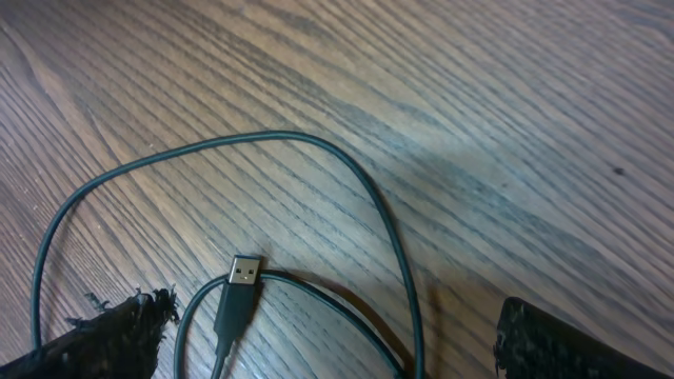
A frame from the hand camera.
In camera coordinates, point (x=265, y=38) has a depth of 17.6 cm.
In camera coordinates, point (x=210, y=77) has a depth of 18.2 cm.
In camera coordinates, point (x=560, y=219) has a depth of 14.1 cm.
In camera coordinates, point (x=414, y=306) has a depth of 14.9 cm.
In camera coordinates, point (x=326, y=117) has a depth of 16.6 cm.
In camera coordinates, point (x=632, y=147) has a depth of 13.7 cm.
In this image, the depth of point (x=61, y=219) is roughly 19.7 cm.
